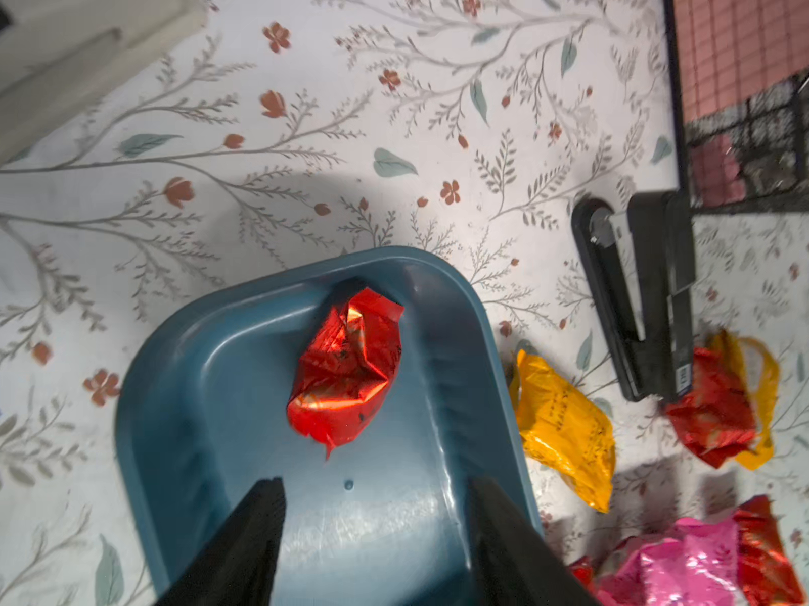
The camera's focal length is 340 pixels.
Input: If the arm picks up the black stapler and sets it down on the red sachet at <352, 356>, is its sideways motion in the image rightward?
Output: No.
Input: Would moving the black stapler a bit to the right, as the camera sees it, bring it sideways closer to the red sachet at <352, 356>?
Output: No.
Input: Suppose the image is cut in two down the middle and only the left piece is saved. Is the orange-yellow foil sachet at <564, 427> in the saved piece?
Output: No.
